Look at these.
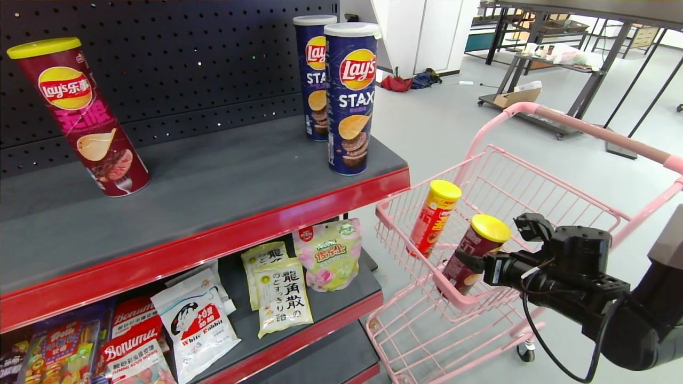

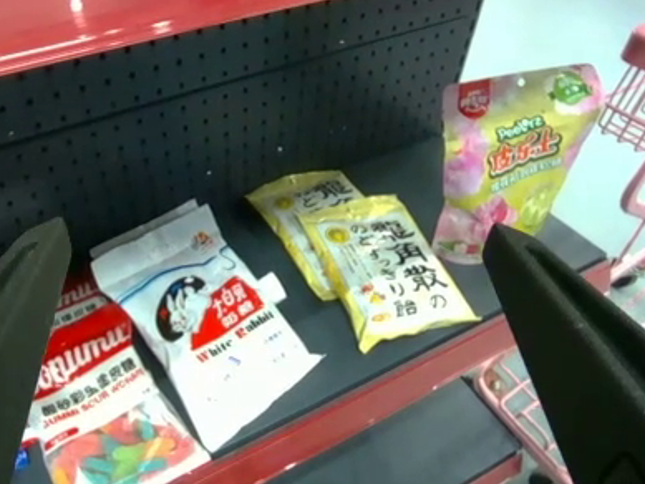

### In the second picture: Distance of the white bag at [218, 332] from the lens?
It's 19.3 in away.

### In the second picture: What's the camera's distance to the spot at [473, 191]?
The camera is 22.7 in from the spot at [473, 191].

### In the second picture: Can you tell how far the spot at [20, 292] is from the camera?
Roughly 3.7 in from the viewpoint.

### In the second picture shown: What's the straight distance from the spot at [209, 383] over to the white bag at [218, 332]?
Estimated: 1.9 in.

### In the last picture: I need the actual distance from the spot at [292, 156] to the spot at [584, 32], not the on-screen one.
Around 93.3 in, point to point.

